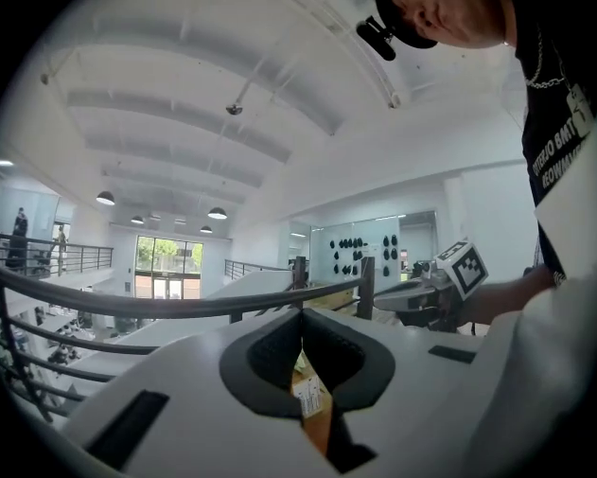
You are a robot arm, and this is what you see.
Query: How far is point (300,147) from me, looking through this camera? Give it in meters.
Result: 3.00
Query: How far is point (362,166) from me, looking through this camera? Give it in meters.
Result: 1.89
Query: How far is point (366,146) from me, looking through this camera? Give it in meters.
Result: 1.84
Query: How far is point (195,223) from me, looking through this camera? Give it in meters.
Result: 5.27
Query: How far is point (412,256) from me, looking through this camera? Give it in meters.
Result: 5.36
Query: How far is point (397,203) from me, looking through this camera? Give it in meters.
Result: 2.45
